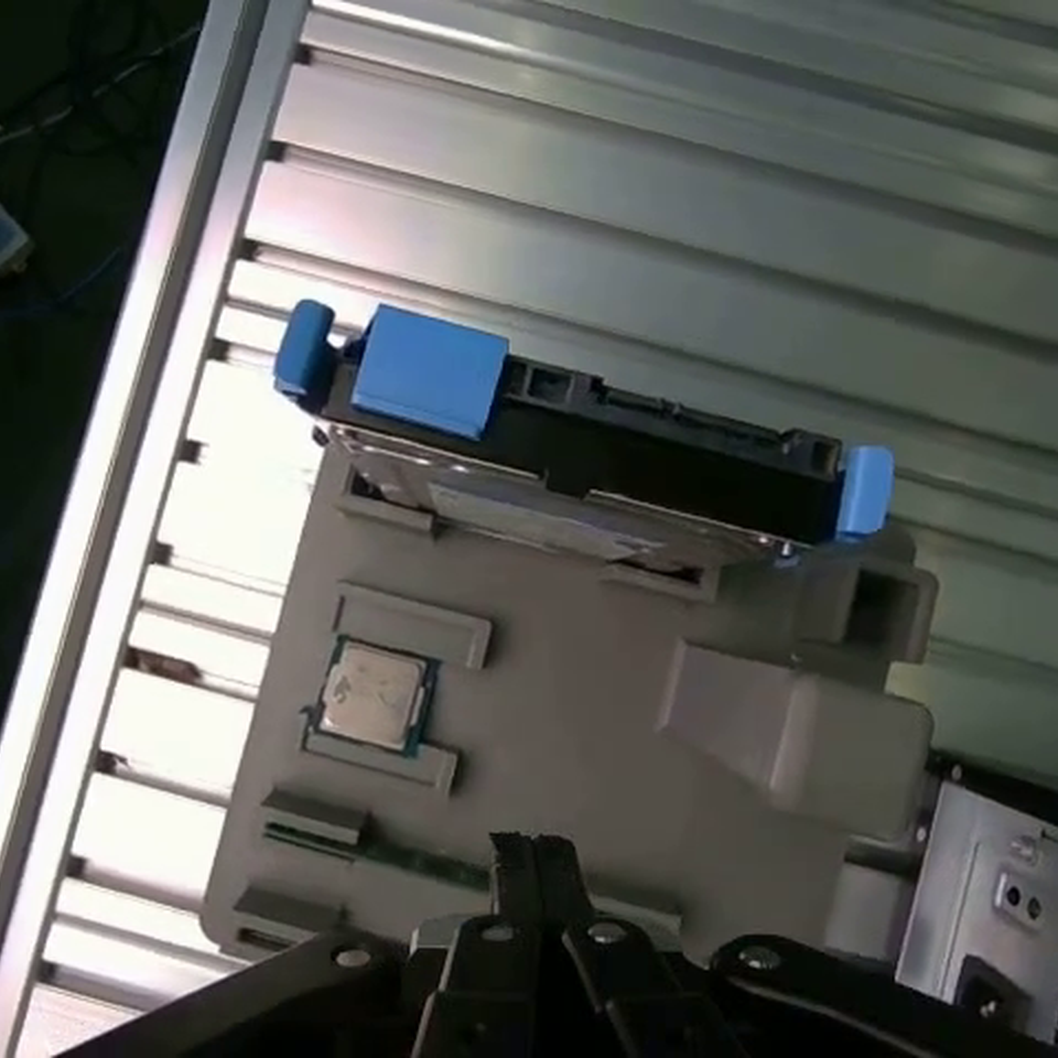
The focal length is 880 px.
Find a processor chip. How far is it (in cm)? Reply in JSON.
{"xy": [371, 699], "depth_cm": 30.2}
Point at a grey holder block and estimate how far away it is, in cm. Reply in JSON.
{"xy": [380, 618], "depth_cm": 30.4}
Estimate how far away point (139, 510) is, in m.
0.32
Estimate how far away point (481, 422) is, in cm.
16.3
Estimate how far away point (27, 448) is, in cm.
113.4
